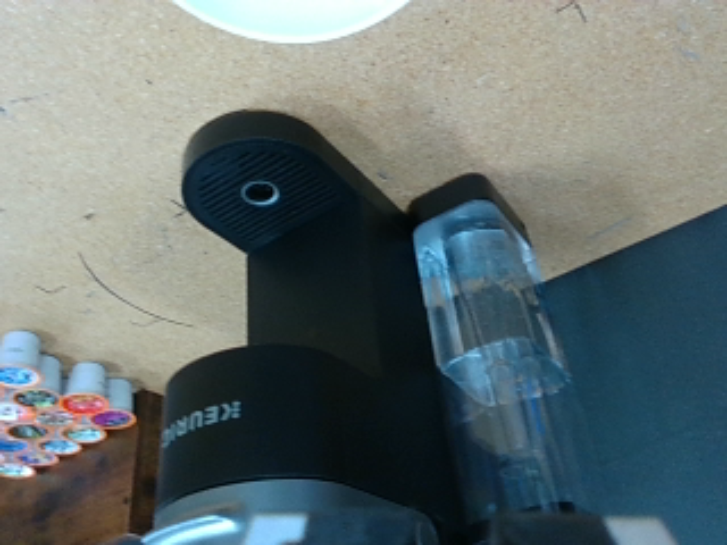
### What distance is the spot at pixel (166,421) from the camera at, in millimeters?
approximately 397 mm

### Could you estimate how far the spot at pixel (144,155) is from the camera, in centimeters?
approximately 53 cm

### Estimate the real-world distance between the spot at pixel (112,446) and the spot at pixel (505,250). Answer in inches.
approximately 21 in

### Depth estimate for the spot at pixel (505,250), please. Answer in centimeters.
approximately 57 cm

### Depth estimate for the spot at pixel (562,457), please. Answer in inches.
approximately 19 in

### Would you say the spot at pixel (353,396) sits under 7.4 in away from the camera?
nope

